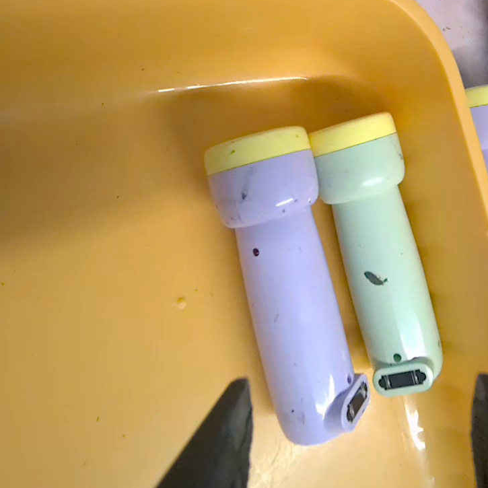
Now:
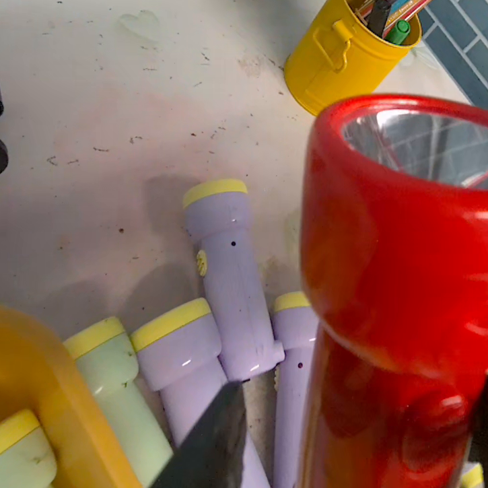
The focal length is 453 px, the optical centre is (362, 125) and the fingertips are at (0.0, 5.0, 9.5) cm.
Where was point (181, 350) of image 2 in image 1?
out of view
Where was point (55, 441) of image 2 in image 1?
[408, 149]
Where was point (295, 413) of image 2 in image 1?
out of view
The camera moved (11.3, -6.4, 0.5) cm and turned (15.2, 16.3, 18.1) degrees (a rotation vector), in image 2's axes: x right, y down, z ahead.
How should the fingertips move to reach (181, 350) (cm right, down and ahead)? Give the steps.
Match in image 1: out of view, so can't triangulate
Depth ≈ 25.2 cm
Right of the camera ≈ -10.0 cm
Down from the camera ≈ 11.7 cm
Offset = (right, down, depth) - fingertips = (-10.0, 11.7, 25.2) - (0.0, 5.0, 9.5) = (-10.0, 6.7, 15.7) cm
Would closing now pinch that exact spot? no
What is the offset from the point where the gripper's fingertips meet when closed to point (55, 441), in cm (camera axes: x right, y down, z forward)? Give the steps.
Match in image 1: (408, 149)
Lens distortion: small
With the camera's turn undone = (408, 149) rotated by (-15.2, -16.3, -18.1) degrees = (304, 278)
Parallax in x = 304 - 55 = 249 px
Pixels from centre = 304 - 362 = -58 px
Depth = (focal length · move right - pixels from centre · move ahead) / parallax = (453 · 11.3 - (-58) · 0.5) / 249 = (5118.9 - (-29)) / 249 = 5147.9 / 249 = 20.7 cm
Right of the camera ≈ -14.0 cm
Down from the camera ≈ 13.5 cm
Offset = (right, down, depth) - fingertips = (-14.0, 13.5, 20.7) - (0.0, 5.0, 9.5) = (-14.0, 8.5, 11.2) cm
Would closing now pinch that exact spot? no
